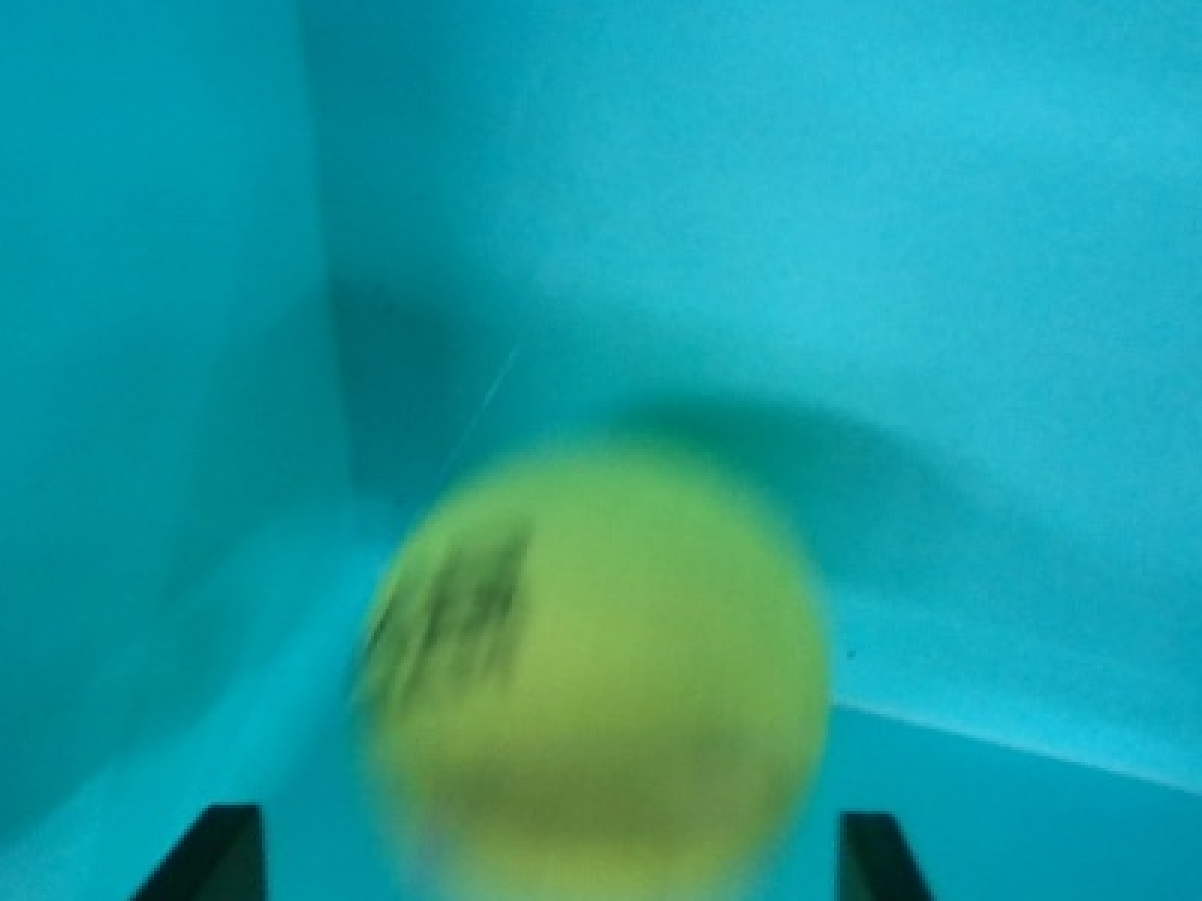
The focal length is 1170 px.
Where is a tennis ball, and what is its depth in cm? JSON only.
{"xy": [604, 697], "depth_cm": 16.7}
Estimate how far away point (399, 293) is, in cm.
18.8
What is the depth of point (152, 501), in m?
0.162
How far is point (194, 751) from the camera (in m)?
0.188
